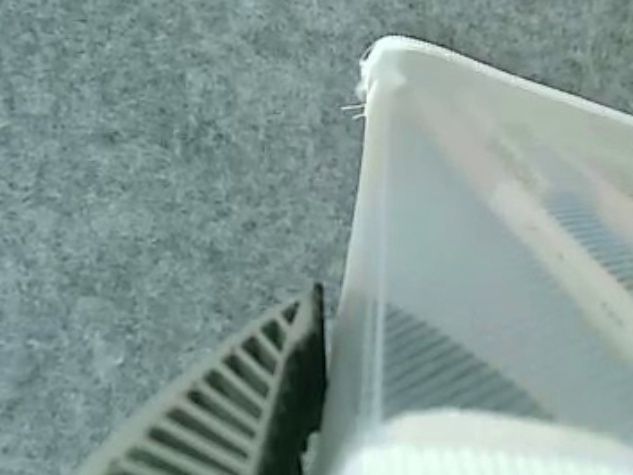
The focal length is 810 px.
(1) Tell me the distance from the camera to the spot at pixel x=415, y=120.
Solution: 9.4 inches
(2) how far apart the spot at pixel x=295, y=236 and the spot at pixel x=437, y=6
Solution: 3.4 inches
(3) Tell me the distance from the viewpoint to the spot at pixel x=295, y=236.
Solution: 10.1 inches
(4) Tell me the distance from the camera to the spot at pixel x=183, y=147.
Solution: 10.1 inches
